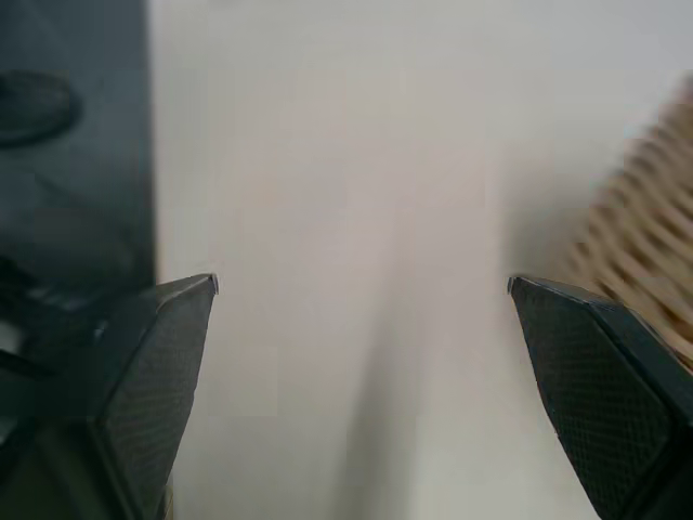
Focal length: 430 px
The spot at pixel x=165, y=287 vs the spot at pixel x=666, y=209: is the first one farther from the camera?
No.
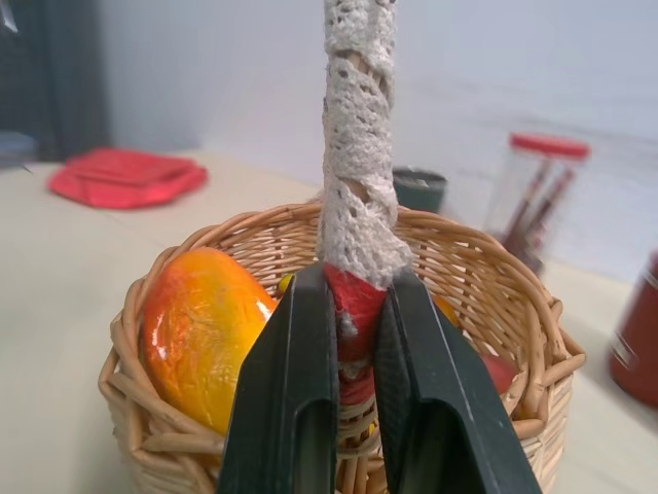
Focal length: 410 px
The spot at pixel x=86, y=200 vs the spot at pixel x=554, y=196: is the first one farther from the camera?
Yes.
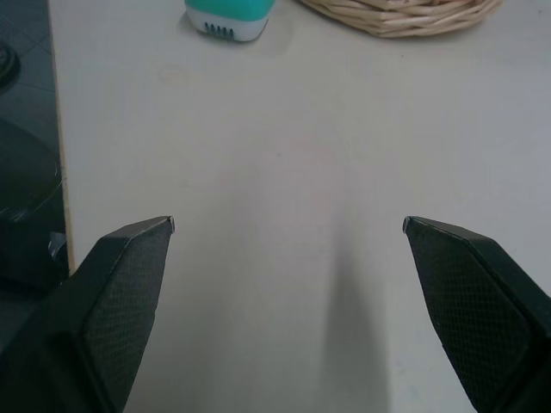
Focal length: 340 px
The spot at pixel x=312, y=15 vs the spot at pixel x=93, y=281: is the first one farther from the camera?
Yes.
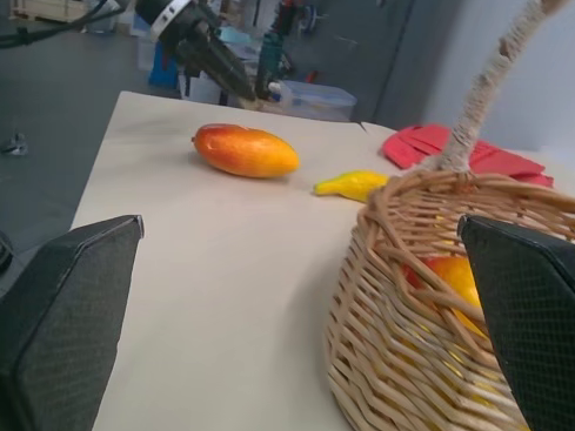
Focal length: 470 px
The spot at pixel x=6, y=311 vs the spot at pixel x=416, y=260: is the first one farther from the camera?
No.
